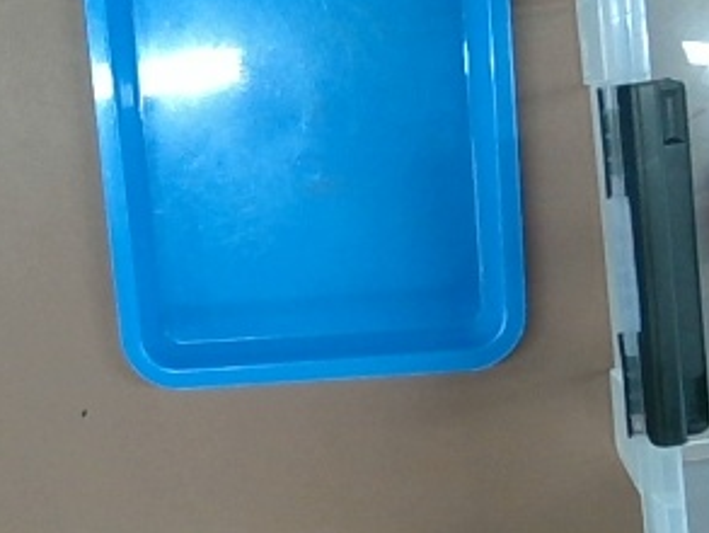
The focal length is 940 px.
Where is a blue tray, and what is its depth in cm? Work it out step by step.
Location: (298, 8)
Edge pixels: (100, 132), (513, 96)
Size in the image = sqrt((513 - 100)^2 + (132 - 96)^2) = 415 px
True size ≈ 26.3 cm
Depth = focal length * true size / size in the image = 940 * 26.3 / 415 = 59.6 cm
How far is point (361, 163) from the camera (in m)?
0.619
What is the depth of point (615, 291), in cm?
48.0
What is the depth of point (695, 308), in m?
0.456
